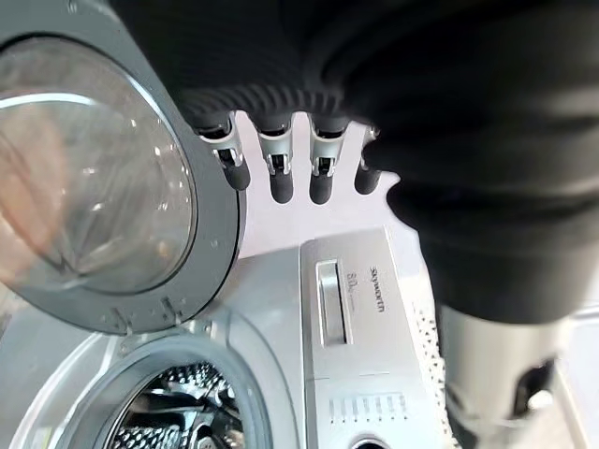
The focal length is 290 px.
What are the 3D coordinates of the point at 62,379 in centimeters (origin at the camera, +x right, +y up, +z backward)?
(-38.5, -21.7, -46.2)

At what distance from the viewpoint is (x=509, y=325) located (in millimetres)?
64

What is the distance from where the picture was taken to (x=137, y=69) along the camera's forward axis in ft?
0.94

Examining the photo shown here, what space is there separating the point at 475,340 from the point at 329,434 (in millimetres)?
301

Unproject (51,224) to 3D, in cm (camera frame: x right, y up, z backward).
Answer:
(-30.8, 2.0, -35.6)

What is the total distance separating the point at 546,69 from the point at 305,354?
35.9cm

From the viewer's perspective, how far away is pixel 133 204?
1.143ft

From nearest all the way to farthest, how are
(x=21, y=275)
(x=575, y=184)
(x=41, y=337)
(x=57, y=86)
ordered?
1. (x=575, y=184)
2. (x=57, y=86)
3. (x=21, y=275)
4. (x=41, y=337)

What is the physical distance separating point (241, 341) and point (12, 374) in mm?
410

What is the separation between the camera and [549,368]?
0.216 ft

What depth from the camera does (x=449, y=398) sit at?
3.23 inches

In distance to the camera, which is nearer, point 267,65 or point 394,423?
point 267,65

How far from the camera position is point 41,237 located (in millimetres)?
364

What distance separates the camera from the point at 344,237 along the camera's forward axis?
42.8 centimetres

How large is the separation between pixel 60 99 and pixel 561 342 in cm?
41.7

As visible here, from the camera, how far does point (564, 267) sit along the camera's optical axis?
5.5cm

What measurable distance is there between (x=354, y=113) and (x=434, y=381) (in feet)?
1.11

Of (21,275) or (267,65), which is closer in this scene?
(267,65)

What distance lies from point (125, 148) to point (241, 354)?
11.09 inches

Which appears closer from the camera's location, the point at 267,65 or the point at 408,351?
the point at 267,65

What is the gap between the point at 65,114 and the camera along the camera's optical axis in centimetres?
30.2

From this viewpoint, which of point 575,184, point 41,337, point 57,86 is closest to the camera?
point 575,184

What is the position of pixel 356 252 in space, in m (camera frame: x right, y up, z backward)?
(0.070, -0.015, -0.411)
